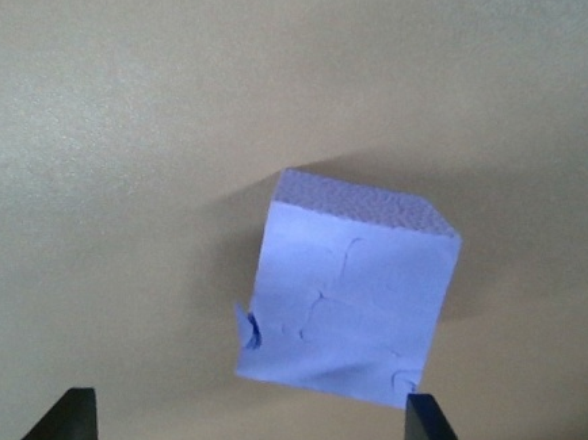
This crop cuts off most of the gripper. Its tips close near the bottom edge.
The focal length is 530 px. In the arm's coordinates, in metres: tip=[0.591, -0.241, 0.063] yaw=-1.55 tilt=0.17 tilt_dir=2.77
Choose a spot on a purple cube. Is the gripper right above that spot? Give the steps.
Purple cube: pixel (357, 257)
Where the gripper would land: (271, 324)
Offset right in the image: about 0.032 m
Offset up in the image: about 0.050 m
Image right, in the arm's axes = (cos(yaw), sin(yaw)) = (cos(-1.55), sin(-1.55)) = (0.021, -1.000)
Image up, in the arm's axes = (-sin(yaw), cos(yaw)) = (1.000, 0.021)
Move = offset right * image right + offset up * image up = 0.032 * (0.021, -1.000) + 0.050 * (1.000, 0.021) = (0.051, -0.031) m
Goal = tip + move = (0.591, -0.241) + (0.051, -0.031) = (0.642, -0.272) m
Distance to move = sqrt(0.051^2 + (-0.031)^2) = 0.060 m
Lined up (within 0.02 m)? 0.060 >= 0.02, so no
